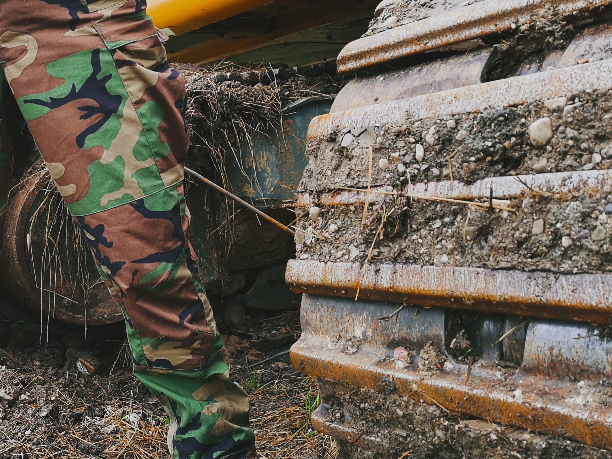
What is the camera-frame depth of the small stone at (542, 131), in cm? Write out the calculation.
Edge pixels: (541, 117), (541, 147)
Physical size across the line of sight: about 3.8 cm
Size in the image = 147 - 117 = 30 px
Focal length: about 680 px
Distance = focal length * physical size / size in the image = 680 * 3.8 / 30 = 86.1 cm
